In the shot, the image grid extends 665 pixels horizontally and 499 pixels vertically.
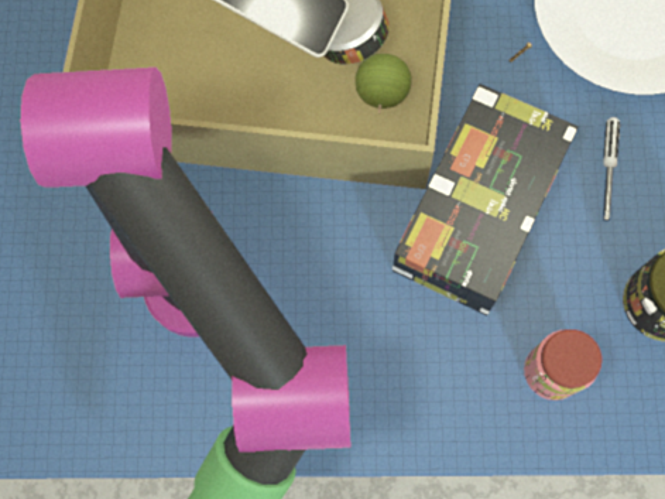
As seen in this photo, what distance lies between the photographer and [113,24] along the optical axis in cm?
112.6

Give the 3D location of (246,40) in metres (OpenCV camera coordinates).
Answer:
(-0.104, -0.251, 1.128)

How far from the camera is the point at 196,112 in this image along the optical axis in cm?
110.6

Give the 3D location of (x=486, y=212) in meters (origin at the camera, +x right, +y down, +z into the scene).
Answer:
(0.161, -0.038, 0.984)

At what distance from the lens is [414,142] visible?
108.8 cm

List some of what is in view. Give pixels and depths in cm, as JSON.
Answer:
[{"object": "jar", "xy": [562, 364], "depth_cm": 91.8}, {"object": "can", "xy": [359, 28], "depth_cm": 104.0}]

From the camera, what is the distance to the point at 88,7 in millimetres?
1033

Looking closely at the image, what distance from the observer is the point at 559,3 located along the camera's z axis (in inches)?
44.04

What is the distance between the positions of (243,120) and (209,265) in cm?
44.6

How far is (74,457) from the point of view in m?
1.01

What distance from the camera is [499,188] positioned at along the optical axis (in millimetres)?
991

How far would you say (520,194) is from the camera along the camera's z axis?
38.91 inches
